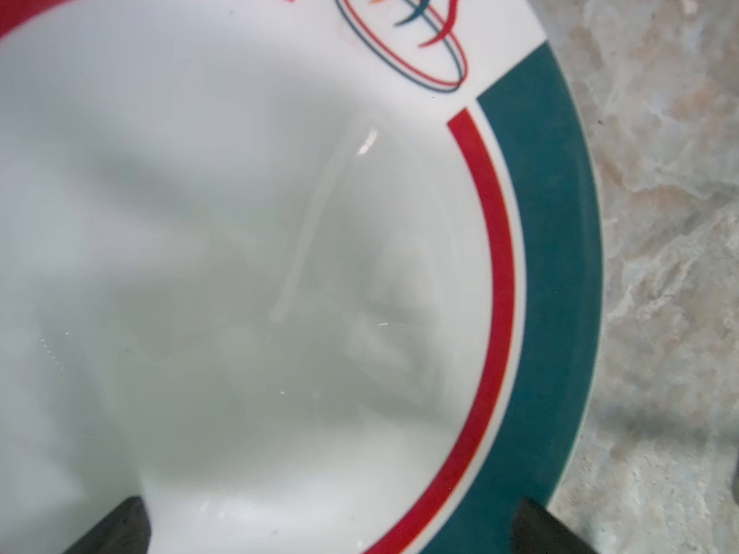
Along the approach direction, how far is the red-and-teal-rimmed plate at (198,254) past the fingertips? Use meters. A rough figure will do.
Looks like 0.03 meters.

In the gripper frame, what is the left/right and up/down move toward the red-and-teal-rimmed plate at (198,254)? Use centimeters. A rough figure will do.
Move 3 centimeters to the left and 5 centimeters up.

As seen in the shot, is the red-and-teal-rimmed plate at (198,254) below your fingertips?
No.

